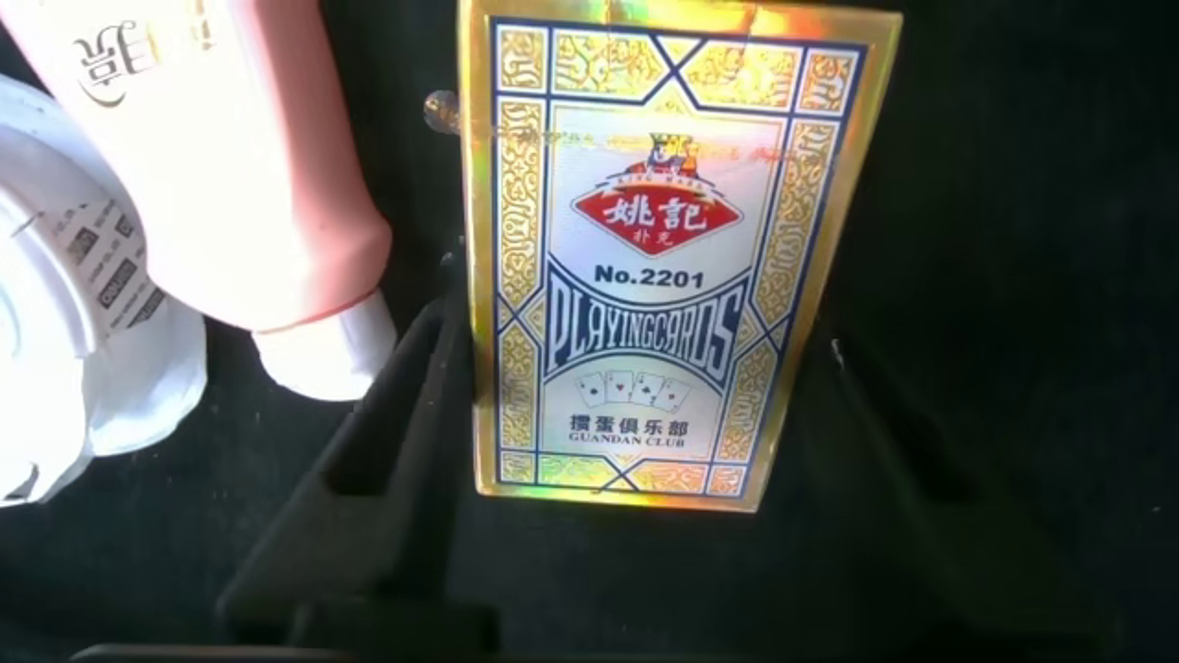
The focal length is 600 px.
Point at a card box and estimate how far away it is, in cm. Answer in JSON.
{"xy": [656, 258], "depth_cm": 9.9}
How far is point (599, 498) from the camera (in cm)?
12.8
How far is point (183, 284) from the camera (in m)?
0.119
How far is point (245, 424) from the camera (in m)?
0.161
